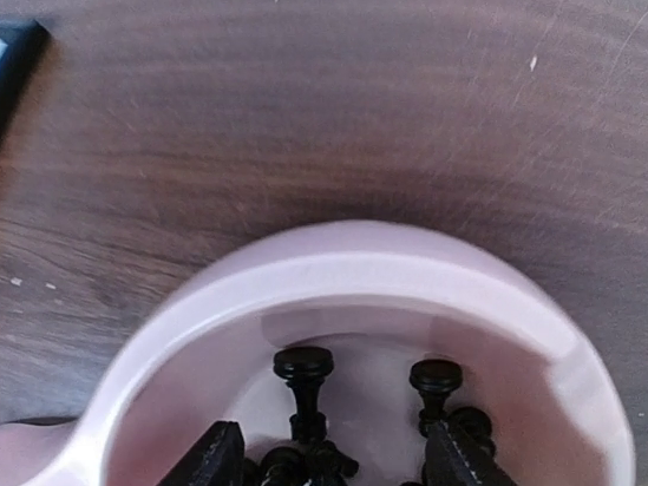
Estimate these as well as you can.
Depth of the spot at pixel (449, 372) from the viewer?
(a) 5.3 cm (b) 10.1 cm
(b)

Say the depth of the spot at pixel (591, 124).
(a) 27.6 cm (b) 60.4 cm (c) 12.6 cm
(c)

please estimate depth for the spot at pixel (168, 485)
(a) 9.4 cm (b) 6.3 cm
(b)

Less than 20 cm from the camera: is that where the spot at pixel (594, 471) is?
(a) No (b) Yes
(b)

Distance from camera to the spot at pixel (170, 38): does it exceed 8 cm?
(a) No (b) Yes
(b)

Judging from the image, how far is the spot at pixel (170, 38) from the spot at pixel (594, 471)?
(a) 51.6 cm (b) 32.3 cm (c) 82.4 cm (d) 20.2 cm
(d)

